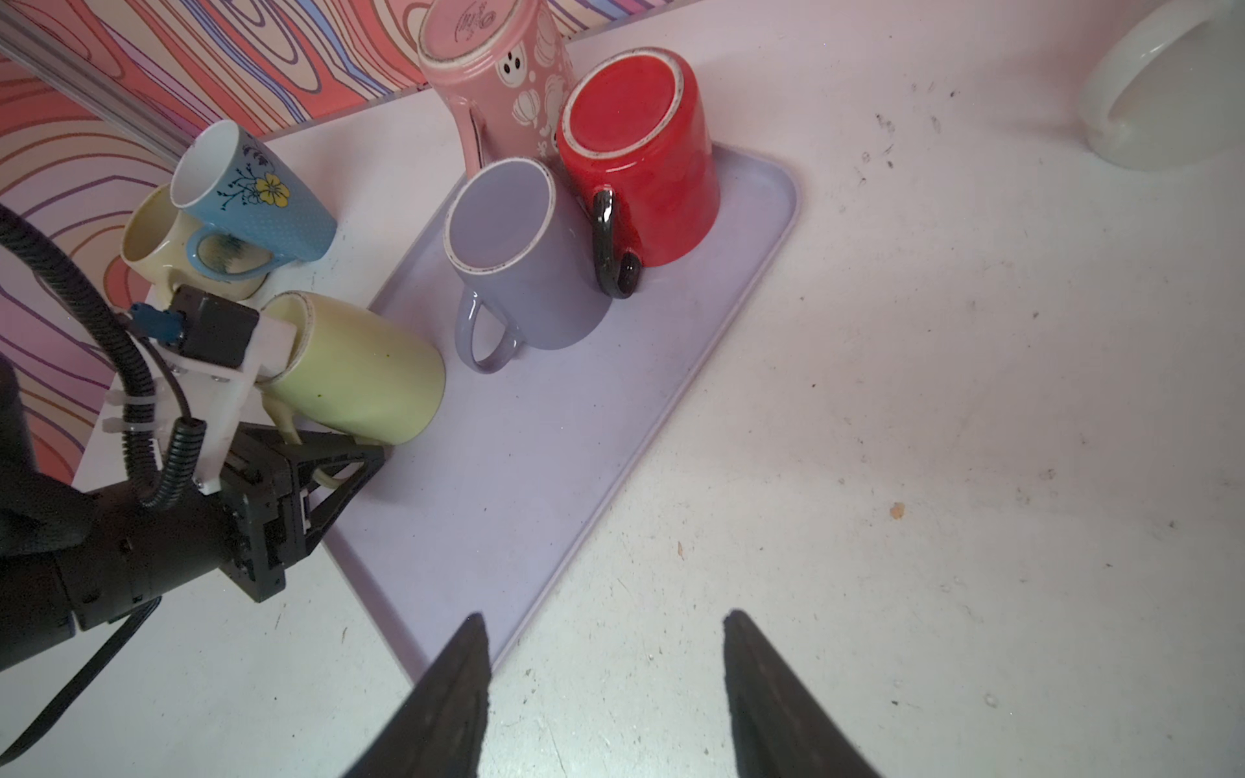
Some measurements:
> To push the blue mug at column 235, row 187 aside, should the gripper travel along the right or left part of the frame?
left
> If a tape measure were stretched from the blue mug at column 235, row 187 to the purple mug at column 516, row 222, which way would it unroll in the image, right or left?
right
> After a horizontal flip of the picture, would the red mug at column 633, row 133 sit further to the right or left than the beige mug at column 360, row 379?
left
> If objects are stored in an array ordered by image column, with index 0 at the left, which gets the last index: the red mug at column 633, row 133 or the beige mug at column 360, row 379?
the red mug
